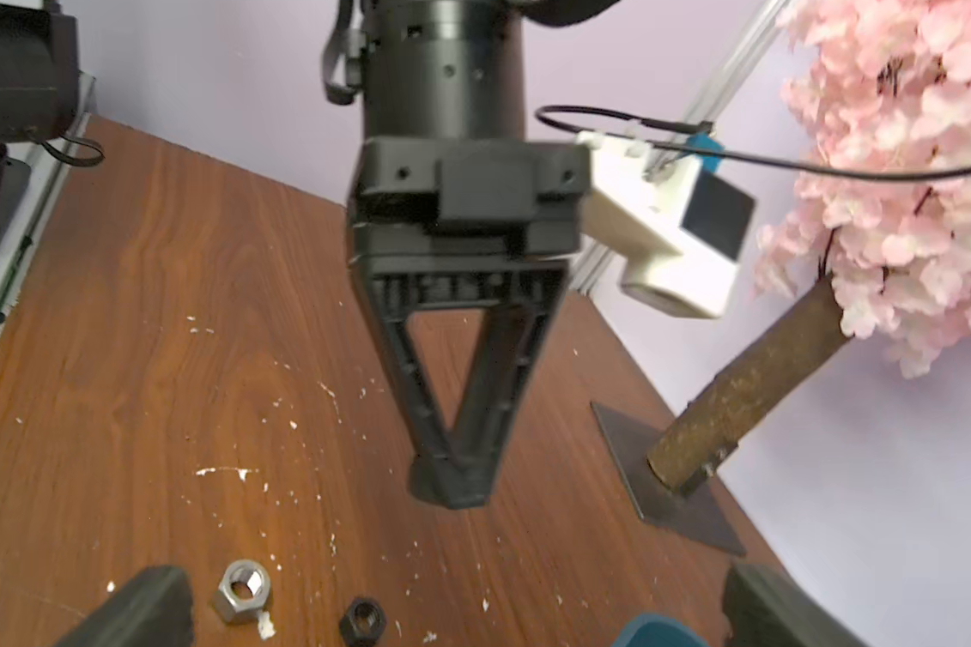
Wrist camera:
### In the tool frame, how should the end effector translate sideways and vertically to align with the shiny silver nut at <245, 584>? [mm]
109 mm to the left, 190 mm down

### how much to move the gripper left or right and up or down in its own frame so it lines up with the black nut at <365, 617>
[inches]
1.9 in to the left, 8.8 in down

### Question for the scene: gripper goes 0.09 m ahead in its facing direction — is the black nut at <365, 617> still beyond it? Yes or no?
yes

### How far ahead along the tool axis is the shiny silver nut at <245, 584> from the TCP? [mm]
145 mm

